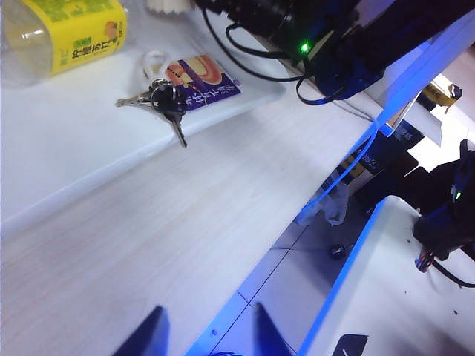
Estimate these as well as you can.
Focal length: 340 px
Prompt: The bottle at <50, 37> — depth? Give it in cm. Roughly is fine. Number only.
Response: 27

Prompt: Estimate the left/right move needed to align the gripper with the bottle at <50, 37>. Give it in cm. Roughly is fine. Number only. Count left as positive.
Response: 15

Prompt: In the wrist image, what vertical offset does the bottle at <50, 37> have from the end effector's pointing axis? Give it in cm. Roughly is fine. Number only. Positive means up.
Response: 5

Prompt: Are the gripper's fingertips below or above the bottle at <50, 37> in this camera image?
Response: below

